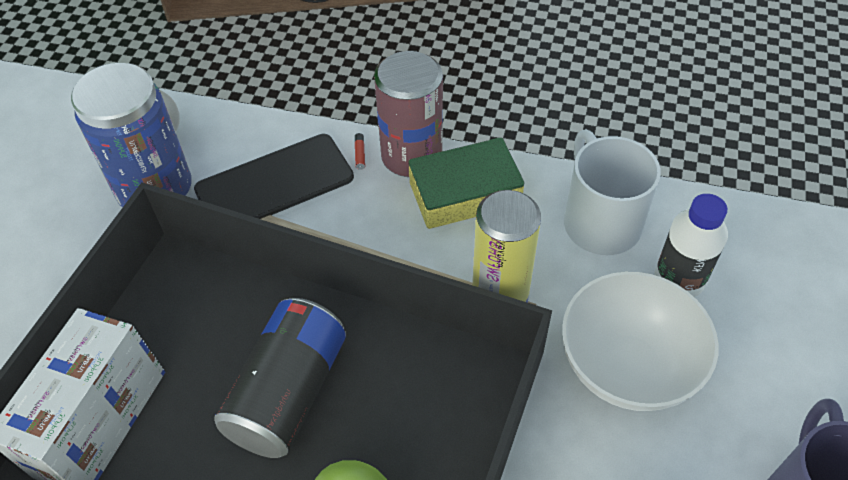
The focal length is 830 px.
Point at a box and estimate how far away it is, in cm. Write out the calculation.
Pixel: (79, 400)
Endpoints: (35, 367), (126, 433)
Apparent span = sqrt((126 - 35)**2 + (433 - 367)**2) = 112 px
Real span ~ 9.3 cm
Depth = focal length * real span / apparent span = 830 * 9.3 / 112 = 68.9 cm
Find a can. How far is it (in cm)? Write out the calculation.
Pixel: (506, 243)
Endpoints: (475, 239), (535, 248)
Apparent span = sqrt((535 - 475)**2 + (248 - 239)**2) = 61 px
Real span ~ 5.0 cm
Depth = focal length * real span / apparent span = 830 * 5.0 / 61 = 68.0 cm
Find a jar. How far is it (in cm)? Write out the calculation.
Pixel: (129, 130)
Endpoints: (103, 65), (147, 183)
Apparent span = sqrt((147 - 103)**2 + (183 - 65)**2) = 126 px
Real span ~ 11.6 cm
Depth = focal length * real span / apparent span = 830 * 11.6 / 126 = 76.4 cm
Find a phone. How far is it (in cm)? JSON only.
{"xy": [279, 178], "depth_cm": 87.2}
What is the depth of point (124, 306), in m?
0.790
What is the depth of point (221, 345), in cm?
76.3
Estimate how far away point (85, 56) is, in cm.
195.2
